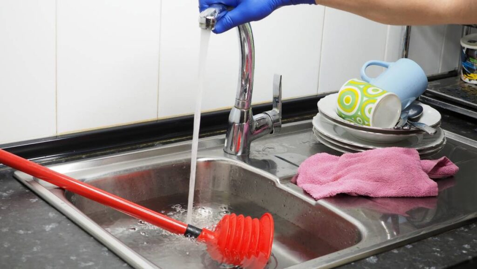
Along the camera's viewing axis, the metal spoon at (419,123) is 5.3 ft out.
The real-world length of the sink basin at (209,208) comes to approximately 1.6 ft.
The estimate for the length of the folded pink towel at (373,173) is 0.8 ft.
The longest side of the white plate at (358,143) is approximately 0.7 ft.
